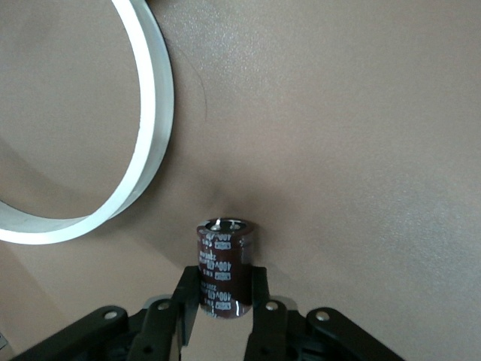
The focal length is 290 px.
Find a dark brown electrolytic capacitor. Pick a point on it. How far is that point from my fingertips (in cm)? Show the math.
Where the fingertips would meet: at (224, 293), depth ≈ 16.4 cm
Dark brown electrolytic capacitor: at (223, 265), depth ≈ 13.9 cm
Ahead = object depth - fingertip depth = 13.9 - 16.4 = -2.5 cm
Right of the fingertips ≈ 0.1 cm
Down from the fingertips ≈ -2.3 cm
Distance = sqrt(ahead^2 + right^2 + down^2) = sqrt((-2.5)^2 + 0.1^2 + (-2.3)^2) = 3.4 cm
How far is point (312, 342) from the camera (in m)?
0.105
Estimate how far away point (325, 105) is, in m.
0.148
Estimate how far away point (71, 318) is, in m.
0.197
